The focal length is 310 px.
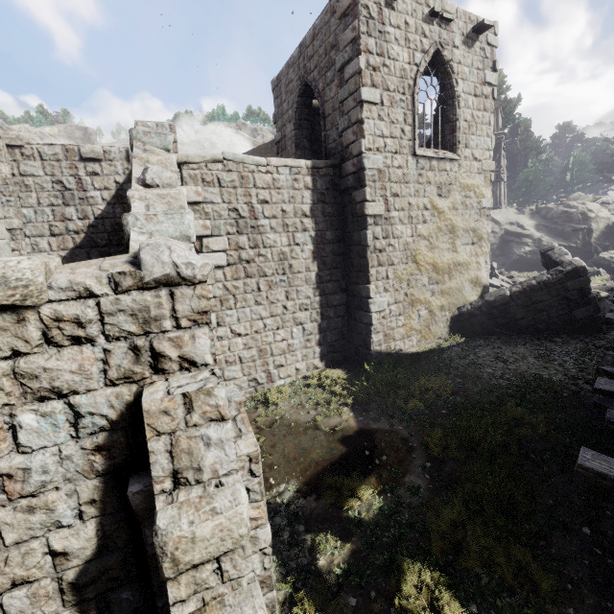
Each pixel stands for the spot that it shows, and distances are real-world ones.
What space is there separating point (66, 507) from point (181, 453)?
1490 millimetres

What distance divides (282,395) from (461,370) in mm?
5547

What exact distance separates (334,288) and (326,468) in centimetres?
554

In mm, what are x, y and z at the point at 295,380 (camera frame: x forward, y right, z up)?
(9906, -387, -2368)

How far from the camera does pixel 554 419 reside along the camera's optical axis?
279 inches

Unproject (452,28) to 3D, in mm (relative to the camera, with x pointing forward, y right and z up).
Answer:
(9656, 4572, 8766)

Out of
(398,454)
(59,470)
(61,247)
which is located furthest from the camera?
(61,247)

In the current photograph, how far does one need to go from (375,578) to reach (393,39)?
12.5 m

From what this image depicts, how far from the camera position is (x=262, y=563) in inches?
149

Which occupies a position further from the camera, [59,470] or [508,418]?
[508,418]

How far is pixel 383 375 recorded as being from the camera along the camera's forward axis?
28.3 ft

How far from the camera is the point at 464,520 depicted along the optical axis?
5.11 metres

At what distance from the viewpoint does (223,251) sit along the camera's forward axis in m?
8.46

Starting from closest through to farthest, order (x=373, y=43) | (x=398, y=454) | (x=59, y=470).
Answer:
1. (x=59, y=470)
2. (x=398, y=454)
3. (x=373, y=43)

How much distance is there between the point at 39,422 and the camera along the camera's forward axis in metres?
2.99

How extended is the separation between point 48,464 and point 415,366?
9.20 metres

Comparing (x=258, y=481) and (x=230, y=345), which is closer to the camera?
(x=258, y=481)

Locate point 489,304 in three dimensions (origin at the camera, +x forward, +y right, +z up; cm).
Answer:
(1073, 639, 8)

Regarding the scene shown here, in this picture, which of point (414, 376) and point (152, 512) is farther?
point (414, 376)

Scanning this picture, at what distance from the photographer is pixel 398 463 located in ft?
21.5

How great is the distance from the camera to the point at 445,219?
10.5m

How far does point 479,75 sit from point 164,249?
41.5 feet

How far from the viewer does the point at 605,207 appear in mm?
23484
